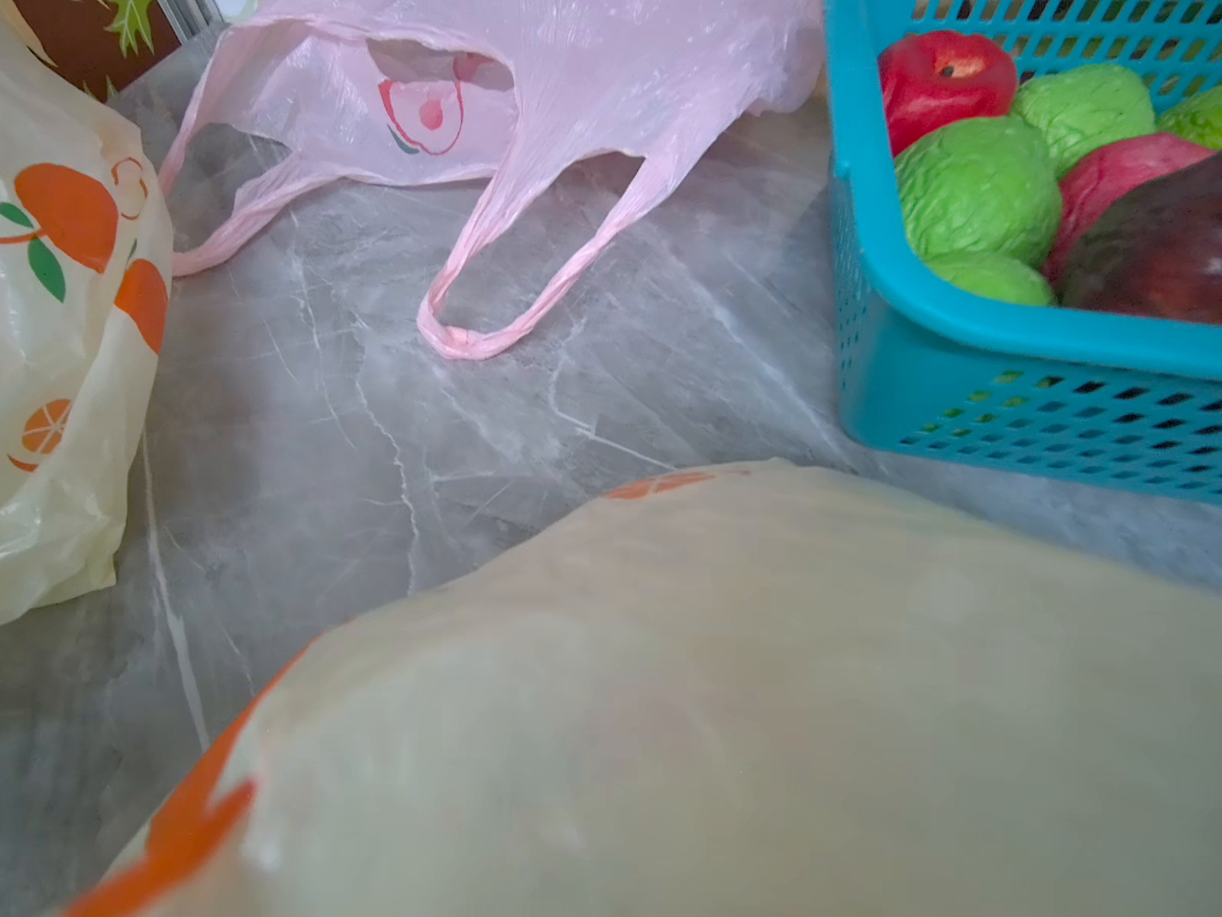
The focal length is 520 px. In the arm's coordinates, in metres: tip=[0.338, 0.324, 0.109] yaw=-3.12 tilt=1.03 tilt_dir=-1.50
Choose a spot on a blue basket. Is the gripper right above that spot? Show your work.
Blue basket: pixel (1128, 403)
Where the gripper would land: (563, 777)
Error right in the image ~ 0.175 m
Error up in the image ~ 0.088 m
Image right, in the arm's axes = (cos(yaw), sin(yaw)) = (cos(-3.12), sin(-3.12)) = (-1.000, -0.022)
Image up, in the arm's axes = (-sin(yaw), cos(yaw)) = (0.022, -1.000)
Move = error right * image right + error up * image up = 0.175 * (-1.000, -0.022) + 0.088 * (0.022, -1.000) = (-0.173, -0.092) m
Goal = tip + move = (0.338, 0.324) + (-0.173, -0.092) = (0.165, 0.232) m
Distance to move = sqrt((-0.173)**2 + (-0.092)**2) = 0.196 m
Lined up (within 0.02 m)? 0.196 >= 0.02, so no
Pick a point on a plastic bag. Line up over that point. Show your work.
Plastic bag: pixel (435, 90)
Where the gripper would land: (563, 777)
Error right in the image ~ -0.065 m
Error up in the image ~ 0.324 m
Image right, in the arm's axes = (cos(yaw), sin(yaw)) = (cos(-3.12), sin(-3.12)) = (-1.000, -0.022)
Image up, in the arm's axes = (-sin(yaw), cos(yaw)) = (0.022, -1.000)
Move = error right * image right + error up * image up = -0.065 * (-1.000, -0.022) + 0.324 * (0.022, -1.000) = (0.072, -0.323) m
Goal = tip + move = (0.338, 0.324) + (0.072, -0.323) = (0.410, 0.001) m
Distance to move = sqrt(0.072**2 + (-0.323)**2) = 0.331 m
Lined up before the move (within 0.02 m)? 0.331 >= 0.02, so no
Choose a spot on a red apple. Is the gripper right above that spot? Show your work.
Red apple: pixel (949, 78)
Where the gripper would land: (563, 777)
Error right in the image ~ 0.191 m
Error up in the image ~ 0.262 m
Image right, in the arm's axes = (cos(yaw), sin(yaw)) = (cos(-3.12), sin(-3.12)) = (-1.000, -0.022)
Image up, in the arm's axes = (-sin(yaw), cos(yaw)) = (0.022, -1.000)
Move = error right * image right + error up * image up = 0.191 * (-1.000, -0.022) + 0.262 * (0.022, -1.000) = (-0.185, -0.266) m
Goal = tip + move = (0.338, 0.324) + (-0.185, -0.266) = (0.153, 0.058) m
Distance to move = sqrt((-0.185)**2 + (-0.266)**2) = 0.324 m
Lined up (within 0.02 m)? 0.324 >= 0.02, so no
